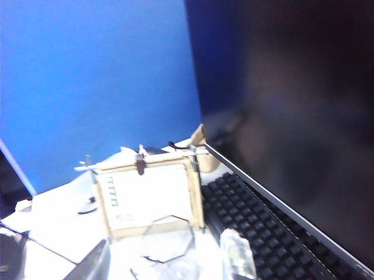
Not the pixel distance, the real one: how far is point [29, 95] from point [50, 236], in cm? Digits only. 30.5
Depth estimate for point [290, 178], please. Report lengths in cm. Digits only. 33.5
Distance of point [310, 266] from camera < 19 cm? No
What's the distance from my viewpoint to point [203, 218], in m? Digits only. 0.512
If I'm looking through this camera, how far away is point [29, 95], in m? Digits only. 0.574
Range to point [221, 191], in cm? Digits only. 55.5
